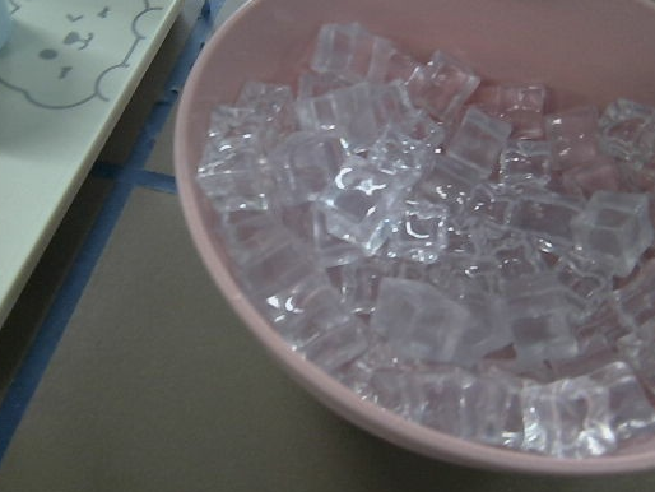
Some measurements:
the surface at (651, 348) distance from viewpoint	19.8 cm.
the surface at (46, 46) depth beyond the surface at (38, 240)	7.3 cm.
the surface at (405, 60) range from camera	25.4 cm.
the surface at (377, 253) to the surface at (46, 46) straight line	23.9 cm.
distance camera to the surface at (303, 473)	22.1 cm.
